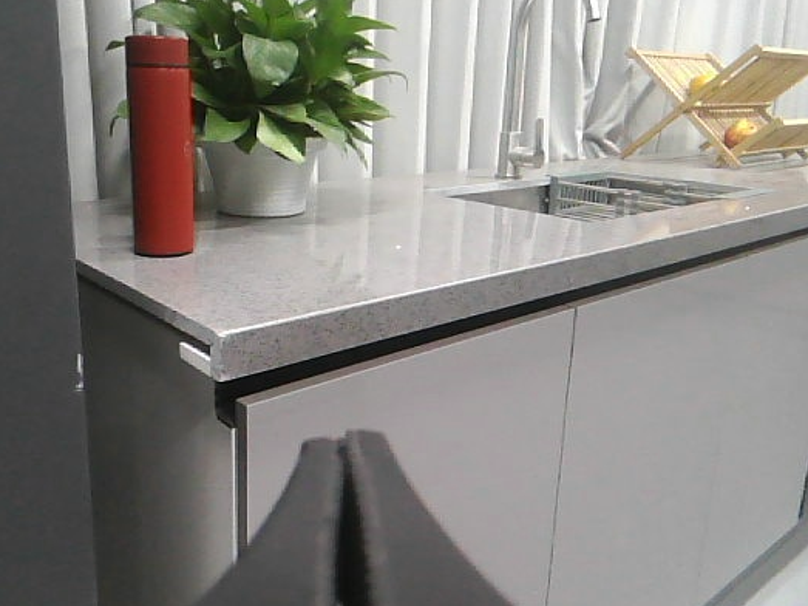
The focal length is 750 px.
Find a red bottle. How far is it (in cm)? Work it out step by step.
Position in the image: (162, 146)
Edges: (131, 147), (194, 143)
Size in the image = √((194 − 131)² + (147 − 143)²) = 63 px
Physical size ≈ 7.1 cm
Distance = focal length × physical size ÷ size in the image = 750 × 7.1 ÷ 63 = 84.5 cm
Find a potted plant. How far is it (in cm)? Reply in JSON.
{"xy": [260, 76], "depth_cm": 101.9}
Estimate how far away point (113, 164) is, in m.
1.240
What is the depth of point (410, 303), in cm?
78.2
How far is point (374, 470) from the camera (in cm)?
10.0
